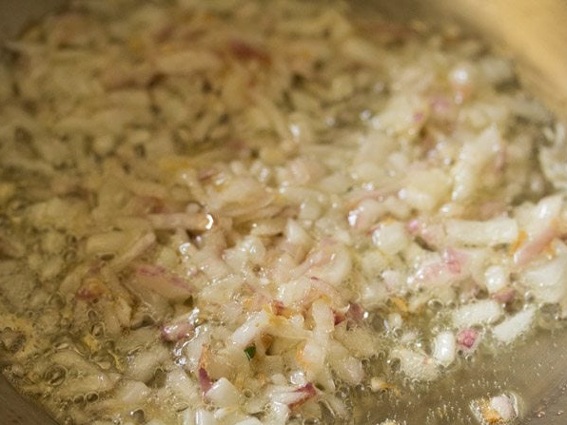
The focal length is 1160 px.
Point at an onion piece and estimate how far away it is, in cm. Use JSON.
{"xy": [162, 282], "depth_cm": 27.3}
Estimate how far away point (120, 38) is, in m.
0.330
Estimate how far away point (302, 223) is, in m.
0.287
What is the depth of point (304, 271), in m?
0.274
